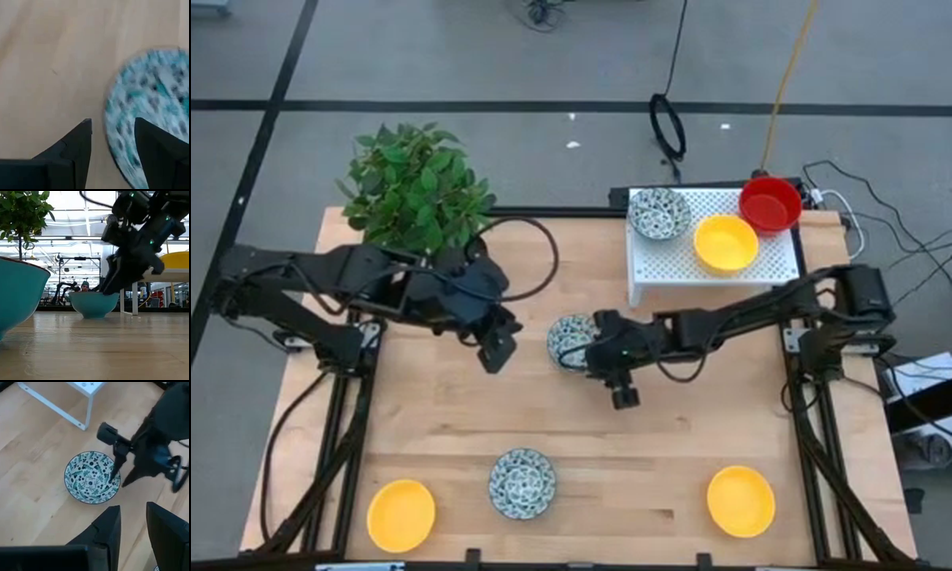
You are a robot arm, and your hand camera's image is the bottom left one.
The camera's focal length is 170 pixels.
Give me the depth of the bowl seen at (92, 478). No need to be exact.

16 in

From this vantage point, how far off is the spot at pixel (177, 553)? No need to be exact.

2 in

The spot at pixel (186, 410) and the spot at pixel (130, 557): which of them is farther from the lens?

The spot at pixel (130, 557)

